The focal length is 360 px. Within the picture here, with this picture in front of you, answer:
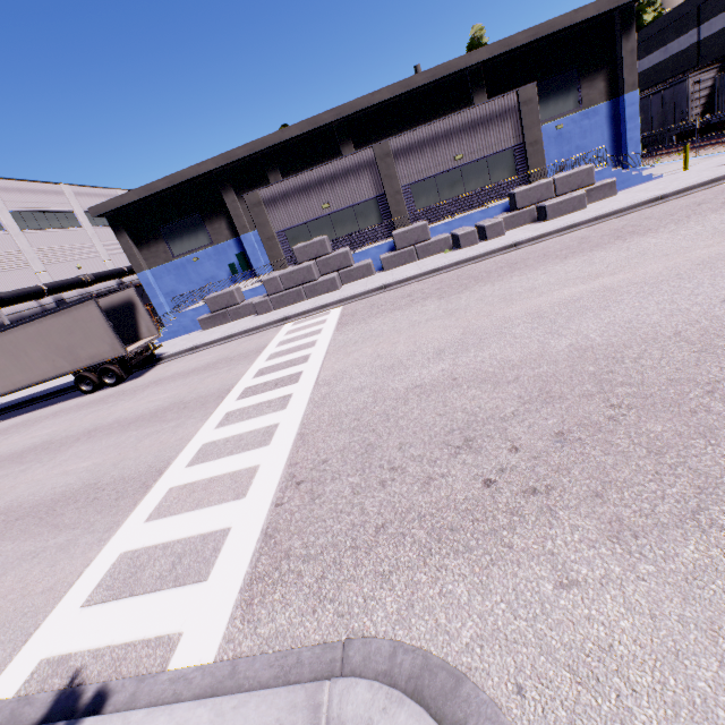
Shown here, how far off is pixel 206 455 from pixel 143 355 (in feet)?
39.9

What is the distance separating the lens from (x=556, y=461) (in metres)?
4.36

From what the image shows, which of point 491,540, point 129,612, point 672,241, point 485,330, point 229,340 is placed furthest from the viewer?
point 229,340

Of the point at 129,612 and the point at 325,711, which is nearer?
the point at 325,711

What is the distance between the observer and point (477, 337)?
852 centimetres

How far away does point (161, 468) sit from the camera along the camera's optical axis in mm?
7617

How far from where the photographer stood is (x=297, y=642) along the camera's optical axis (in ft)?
11.1

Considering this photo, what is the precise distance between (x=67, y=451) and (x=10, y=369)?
32.1 feet

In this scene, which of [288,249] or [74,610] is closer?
[74,610]

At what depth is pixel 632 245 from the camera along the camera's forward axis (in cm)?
1105

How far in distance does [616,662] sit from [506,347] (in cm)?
569

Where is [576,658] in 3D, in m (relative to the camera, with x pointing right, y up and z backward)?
(1.55, -2.15, -2.64)

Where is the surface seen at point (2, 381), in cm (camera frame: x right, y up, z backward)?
(-1665, -87, -1678)

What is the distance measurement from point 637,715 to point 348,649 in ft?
6.73

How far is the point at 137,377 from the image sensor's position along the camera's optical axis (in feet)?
56.0

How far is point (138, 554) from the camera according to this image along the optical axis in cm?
530

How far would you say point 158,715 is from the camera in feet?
9.61

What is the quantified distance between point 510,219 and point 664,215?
23.7ft

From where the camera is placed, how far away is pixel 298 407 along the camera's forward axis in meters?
8.18

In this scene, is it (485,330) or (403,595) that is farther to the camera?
(485,330)

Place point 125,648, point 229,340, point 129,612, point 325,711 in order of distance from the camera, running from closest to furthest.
point 325,711, point 125,648, point 129,612, point 229,340

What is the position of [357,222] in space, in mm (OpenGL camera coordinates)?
(-310, 8509, -22047)

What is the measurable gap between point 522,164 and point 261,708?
24.5m
